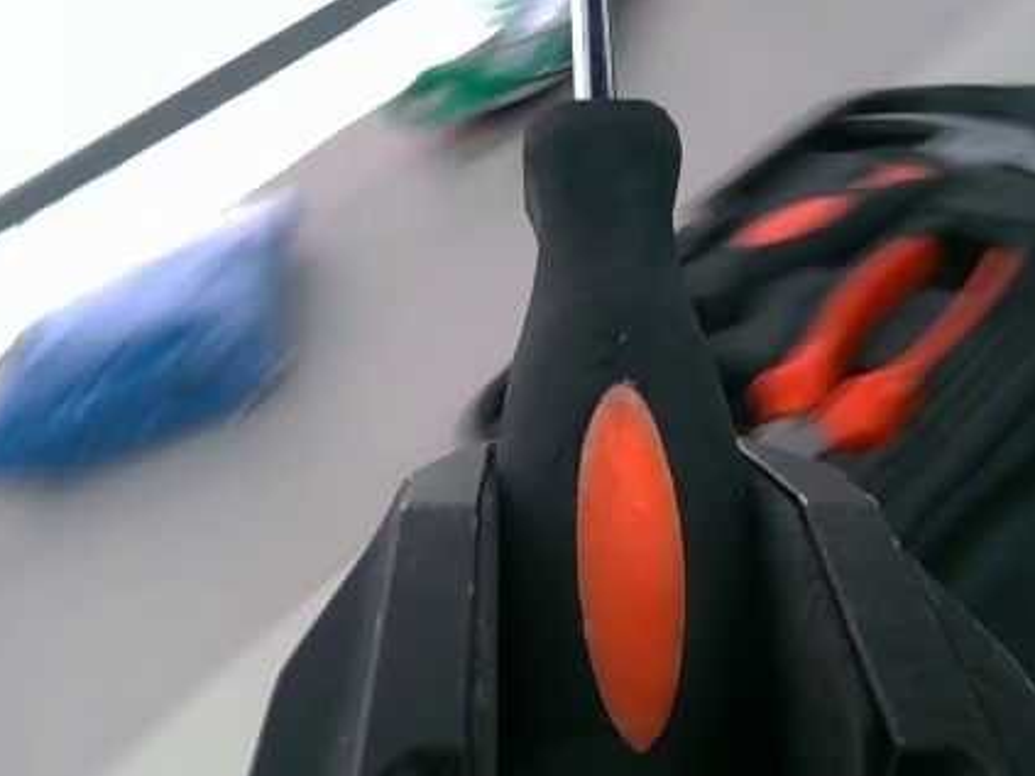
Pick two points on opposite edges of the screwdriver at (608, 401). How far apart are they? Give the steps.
Physical size ~ 1.9 cm
Endpoints: (507, 401), (723, 401)
Apparent size = 723 - 507 = 216 px
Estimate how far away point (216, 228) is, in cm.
49.8
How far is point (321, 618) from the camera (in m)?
0.071
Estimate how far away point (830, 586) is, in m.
0.068
